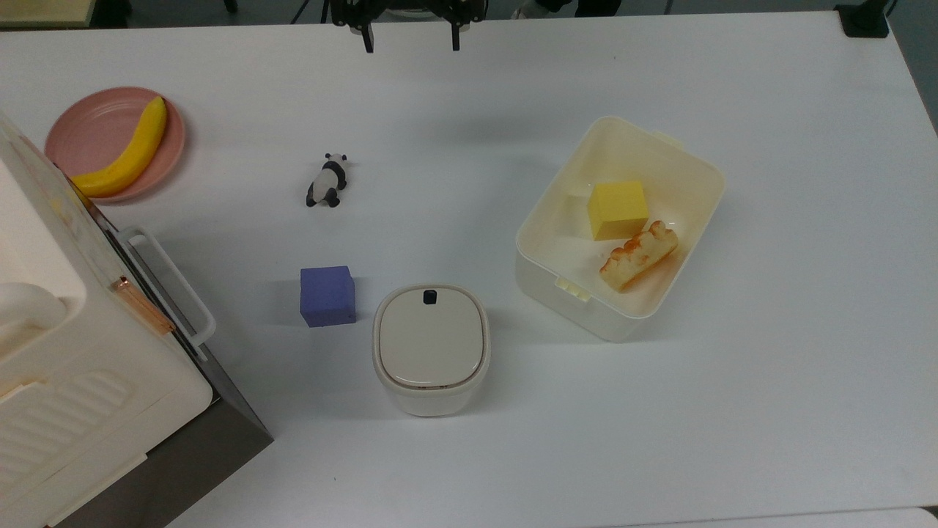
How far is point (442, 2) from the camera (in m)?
0.65
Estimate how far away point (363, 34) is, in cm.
67.8
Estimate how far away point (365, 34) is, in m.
0.68
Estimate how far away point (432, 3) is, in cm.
63.0
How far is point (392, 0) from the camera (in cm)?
62.2
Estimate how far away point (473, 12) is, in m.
0.65
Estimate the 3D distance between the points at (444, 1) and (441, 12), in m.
0.01
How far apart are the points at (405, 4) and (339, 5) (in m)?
0.06
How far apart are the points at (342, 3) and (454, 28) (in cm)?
11.5
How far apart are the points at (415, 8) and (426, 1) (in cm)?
2.3
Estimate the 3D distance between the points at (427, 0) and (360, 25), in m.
0.08
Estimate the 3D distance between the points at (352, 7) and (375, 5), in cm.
4.2
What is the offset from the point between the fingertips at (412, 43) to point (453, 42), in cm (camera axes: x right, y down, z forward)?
4.6, 0.4, -1.7
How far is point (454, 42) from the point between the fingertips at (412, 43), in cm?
5.0
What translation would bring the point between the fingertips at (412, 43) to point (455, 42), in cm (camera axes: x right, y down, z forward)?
4.7, 0.4, -1.7
